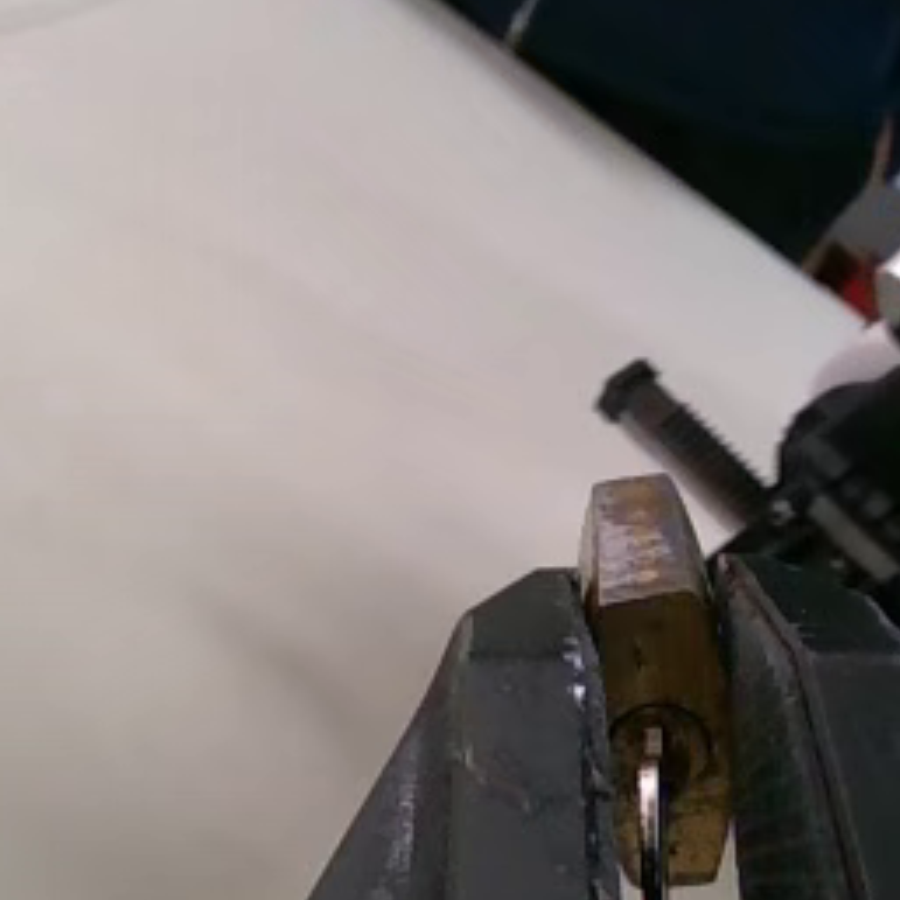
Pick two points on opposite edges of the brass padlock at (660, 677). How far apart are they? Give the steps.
True size ≈ 3.3 cm
Endpoints: (631, 482), (691, 883)
Size in pixels = √((691 − 631)² + (883 − 482)²) = 405 px
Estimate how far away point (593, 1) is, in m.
0.697
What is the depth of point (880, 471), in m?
0.241
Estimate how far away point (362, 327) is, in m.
0.408
